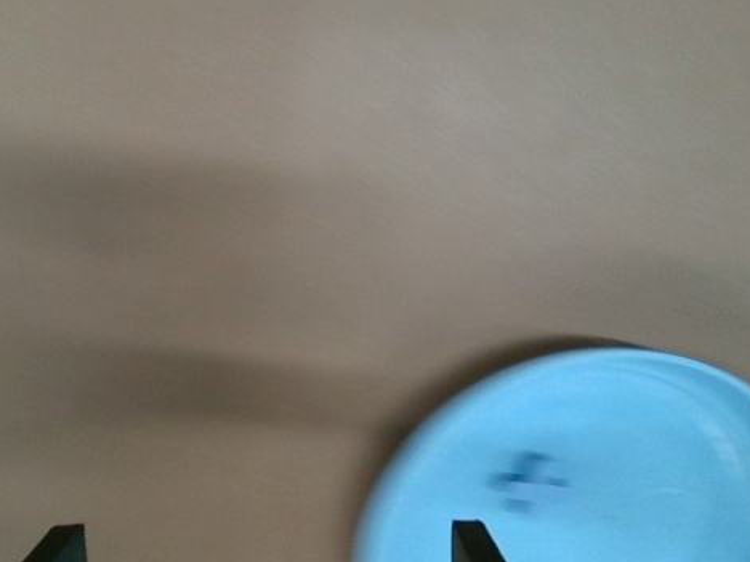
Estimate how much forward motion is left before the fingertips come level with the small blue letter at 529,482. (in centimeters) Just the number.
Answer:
10.5
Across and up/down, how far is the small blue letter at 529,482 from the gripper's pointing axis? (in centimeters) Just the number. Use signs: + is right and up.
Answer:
(10.9, -3.0)
